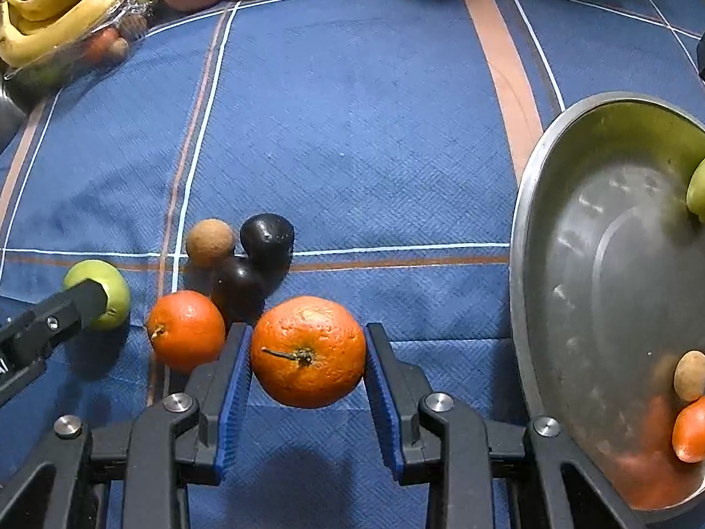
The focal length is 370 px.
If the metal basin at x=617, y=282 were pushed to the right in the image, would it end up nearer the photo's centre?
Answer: no
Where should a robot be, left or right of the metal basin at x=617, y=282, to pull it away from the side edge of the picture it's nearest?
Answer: left
